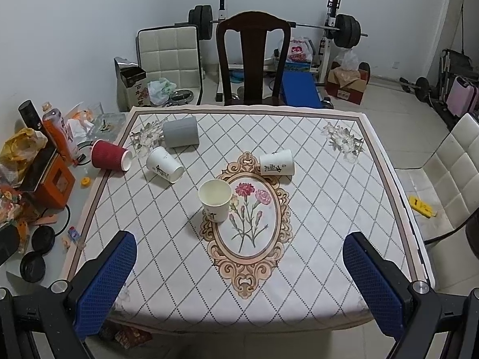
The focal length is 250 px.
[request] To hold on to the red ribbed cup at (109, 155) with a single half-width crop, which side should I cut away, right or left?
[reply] right
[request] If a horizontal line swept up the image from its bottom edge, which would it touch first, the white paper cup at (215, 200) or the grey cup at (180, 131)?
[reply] the white paper cup
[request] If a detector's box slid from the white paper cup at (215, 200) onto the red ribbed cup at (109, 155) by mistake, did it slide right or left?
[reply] left
